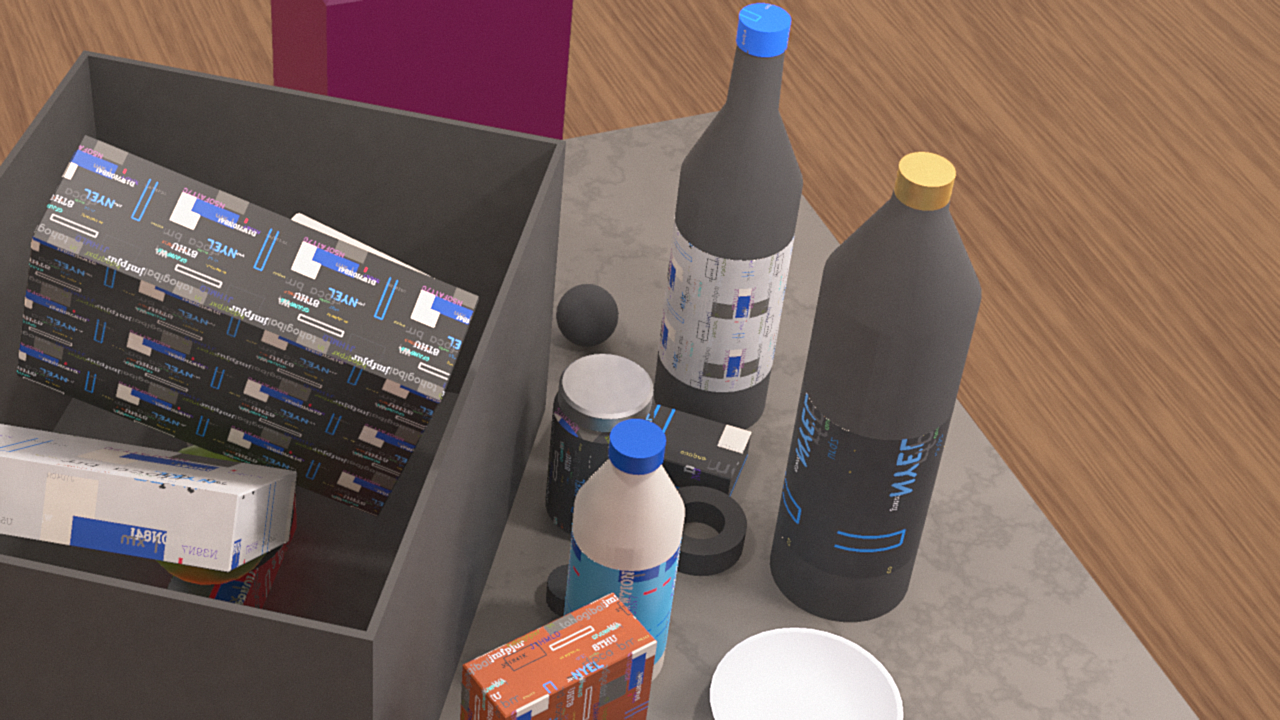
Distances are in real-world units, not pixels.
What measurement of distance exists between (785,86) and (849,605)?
2.037 metres

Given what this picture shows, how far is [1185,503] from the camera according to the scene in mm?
2643

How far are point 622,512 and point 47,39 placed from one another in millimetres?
2264

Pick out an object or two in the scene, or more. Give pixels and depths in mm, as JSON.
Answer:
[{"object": "bottle", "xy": [732, 240], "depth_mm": 1299}]

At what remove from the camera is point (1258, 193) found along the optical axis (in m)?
3.142

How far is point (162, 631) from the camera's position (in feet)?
3.272

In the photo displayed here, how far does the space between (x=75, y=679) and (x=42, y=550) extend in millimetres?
264

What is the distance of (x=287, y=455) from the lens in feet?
3.728

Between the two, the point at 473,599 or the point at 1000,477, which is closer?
the point at 473,599

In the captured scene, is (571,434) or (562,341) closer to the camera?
(571,434)

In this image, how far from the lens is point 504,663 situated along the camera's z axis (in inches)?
40.74

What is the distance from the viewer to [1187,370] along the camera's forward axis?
2831 mm

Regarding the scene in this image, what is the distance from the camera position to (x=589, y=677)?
3.398 ft

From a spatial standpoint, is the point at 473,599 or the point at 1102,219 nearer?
the point at 473,599

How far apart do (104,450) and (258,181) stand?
0.272 metres

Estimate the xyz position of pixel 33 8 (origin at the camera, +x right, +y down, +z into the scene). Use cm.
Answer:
(-91.6, -53.1, 322.5)

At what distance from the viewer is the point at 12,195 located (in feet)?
3.997

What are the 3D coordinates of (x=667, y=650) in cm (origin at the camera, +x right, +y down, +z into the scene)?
(1.6, 17.3, 126.9)
